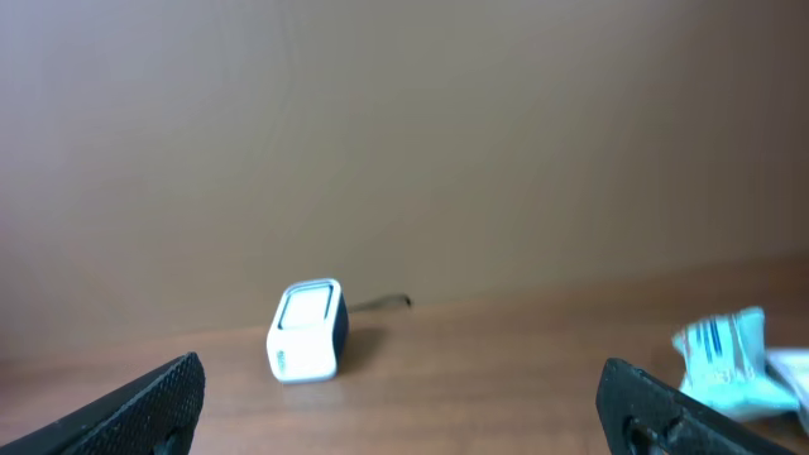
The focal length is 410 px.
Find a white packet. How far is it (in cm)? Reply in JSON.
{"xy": [728, 383], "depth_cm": 32.0}
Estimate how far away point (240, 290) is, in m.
0.707
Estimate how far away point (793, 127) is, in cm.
52.2
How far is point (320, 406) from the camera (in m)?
0.468
